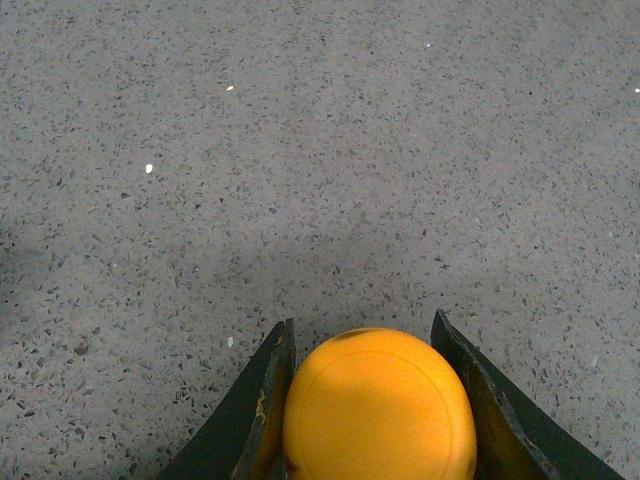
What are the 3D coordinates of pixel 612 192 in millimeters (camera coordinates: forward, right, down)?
(206, 152, -28)

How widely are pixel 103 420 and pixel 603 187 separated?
0.249 meters

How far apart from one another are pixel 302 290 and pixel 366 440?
0.093 metres

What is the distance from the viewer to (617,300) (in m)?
0.177

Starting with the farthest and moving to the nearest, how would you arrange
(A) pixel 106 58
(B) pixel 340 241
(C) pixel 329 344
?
(A) pixel 106 58, (B) pixel 340 241, (C) pixel 329 344

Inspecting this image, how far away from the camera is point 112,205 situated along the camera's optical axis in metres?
0.166

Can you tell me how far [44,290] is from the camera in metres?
0.148

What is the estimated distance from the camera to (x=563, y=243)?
187mm

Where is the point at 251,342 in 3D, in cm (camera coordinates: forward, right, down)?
(15.0, -2.6, 3.6)

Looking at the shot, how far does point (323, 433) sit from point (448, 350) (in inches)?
1.28

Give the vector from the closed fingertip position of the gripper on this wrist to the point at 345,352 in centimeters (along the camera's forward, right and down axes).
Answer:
(-2.2, -0.4, 0.0)

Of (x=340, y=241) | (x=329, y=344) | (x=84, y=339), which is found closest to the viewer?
(x=329, y=344)

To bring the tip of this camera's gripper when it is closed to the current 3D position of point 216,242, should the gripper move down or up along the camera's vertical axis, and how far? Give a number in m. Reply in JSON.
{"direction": "up", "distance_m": 0.023}

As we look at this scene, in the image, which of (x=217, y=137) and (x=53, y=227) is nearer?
(x=53, y=227)

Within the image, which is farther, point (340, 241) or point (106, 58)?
point (106, 58)

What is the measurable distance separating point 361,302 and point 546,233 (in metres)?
0.099

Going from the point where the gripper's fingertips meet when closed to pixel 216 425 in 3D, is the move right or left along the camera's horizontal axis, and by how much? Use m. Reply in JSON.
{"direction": "left", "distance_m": 0.026}

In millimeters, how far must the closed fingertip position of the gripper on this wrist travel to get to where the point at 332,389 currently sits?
27

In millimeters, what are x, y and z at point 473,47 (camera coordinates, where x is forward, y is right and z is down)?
(244, 95, -122)

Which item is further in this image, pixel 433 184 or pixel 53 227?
pixel 433 184

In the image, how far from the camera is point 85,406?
133mm

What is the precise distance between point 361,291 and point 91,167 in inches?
5.06

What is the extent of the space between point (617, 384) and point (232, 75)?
0.226m

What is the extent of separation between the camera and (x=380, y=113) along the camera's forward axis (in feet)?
0.688

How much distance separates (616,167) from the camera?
0.214 metres

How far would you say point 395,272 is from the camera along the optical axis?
0.558 ft

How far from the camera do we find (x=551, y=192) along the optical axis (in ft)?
0.656
